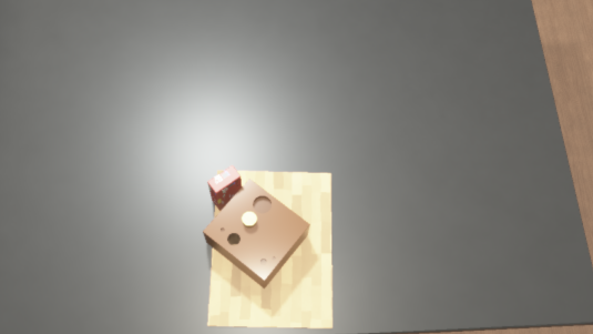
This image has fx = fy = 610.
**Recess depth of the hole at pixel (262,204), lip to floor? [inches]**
roughly 0.3 inches

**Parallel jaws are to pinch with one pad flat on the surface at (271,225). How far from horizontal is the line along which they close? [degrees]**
roughly 90 degrees

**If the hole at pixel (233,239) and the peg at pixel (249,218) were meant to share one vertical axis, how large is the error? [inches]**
roughly 1.5 inches

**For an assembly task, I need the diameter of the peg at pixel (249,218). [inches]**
roughly 0.9 inches

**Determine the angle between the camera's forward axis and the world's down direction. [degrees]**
roughly 23 degrees

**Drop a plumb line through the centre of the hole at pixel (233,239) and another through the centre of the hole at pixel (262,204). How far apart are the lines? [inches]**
roughly 2.9 inches

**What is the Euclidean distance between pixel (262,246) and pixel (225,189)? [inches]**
roughly 4.4 inches

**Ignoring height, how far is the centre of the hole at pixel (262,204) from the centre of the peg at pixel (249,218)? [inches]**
roughly 1.4 inches

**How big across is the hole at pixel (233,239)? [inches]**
roughly 0.8 inches

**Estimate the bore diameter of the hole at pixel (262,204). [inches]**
roughly 1.2 inches

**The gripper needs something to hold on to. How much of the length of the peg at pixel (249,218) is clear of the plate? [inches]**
roughly 0.6 inches

